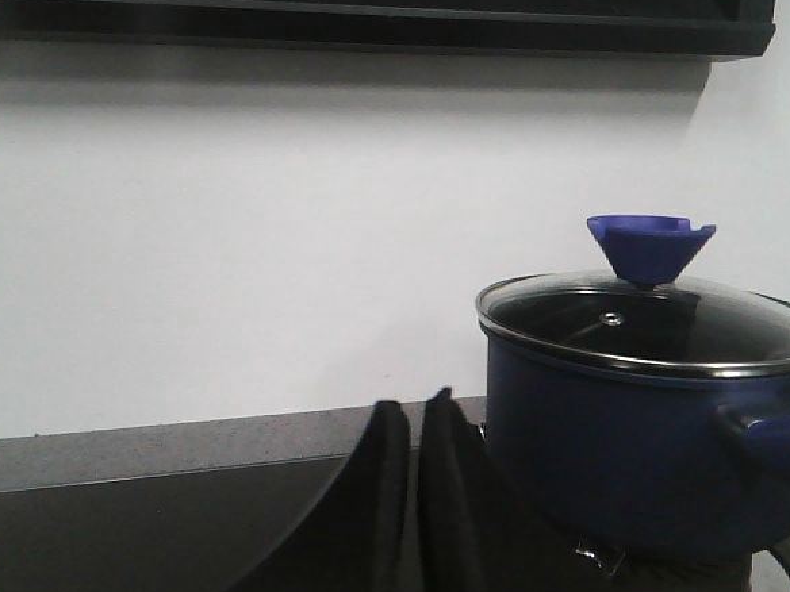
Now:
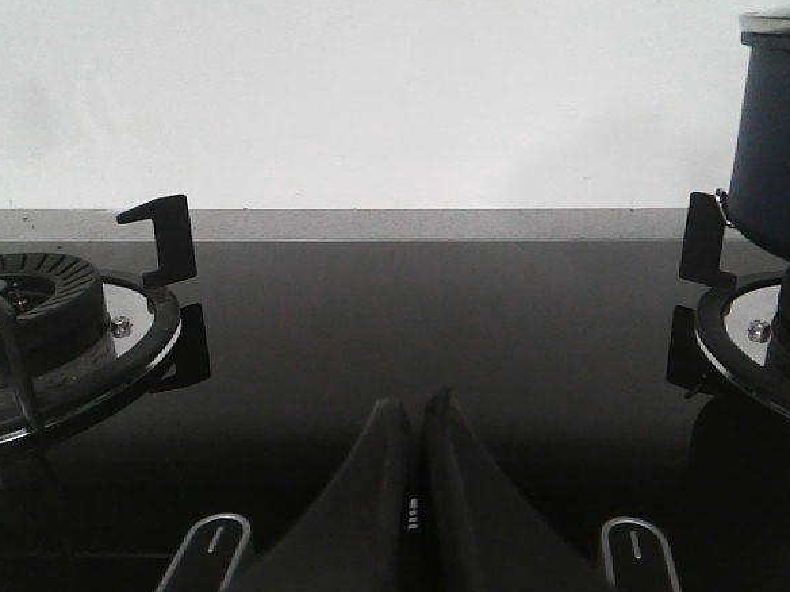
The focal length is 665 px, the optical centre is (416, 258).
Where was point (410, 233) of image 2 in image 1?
[217, 453]
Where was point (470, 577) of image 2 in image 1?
on the gripper
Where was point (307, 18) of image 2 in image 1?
[106, 248]
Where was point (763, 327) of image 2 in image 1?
hidden
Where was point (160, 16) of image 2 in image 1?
out of view
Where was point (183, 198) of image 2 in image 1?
out of view
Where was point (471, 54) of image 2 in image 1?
[272, 274]
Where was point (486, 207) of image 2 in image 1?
[295, 411]
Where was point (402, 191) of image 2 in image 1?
[210, 403]
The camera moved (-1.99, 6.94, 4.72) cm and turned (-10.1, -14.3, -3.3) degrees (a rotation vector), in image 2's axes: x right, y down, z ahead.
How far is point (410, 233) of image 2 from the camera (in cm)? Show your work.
Same point in image 1: (217, 453)
Lens distortion: small
Without the rotation = (217, 453) rotated by (10.1, 14.3, 3.3) degrees = (386, 319)
Disparity in y = 319 - 233 = 86 px
Pixels from centre = 319 - 258 = 61 px
Depth = (focal length · move down - pixels from centre · move ahead) / disparity = (665 · 6.94 - 61 · 4.72) / 86 = (4615.1 - 287.92) / 86 = 4327.18 / 86 = 50.3 cm
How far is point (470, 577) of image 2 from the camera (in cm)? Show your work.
Same point in image 1: it moves with the camera, so can't triangulate
Estimated depth ≈ 6.6 cm
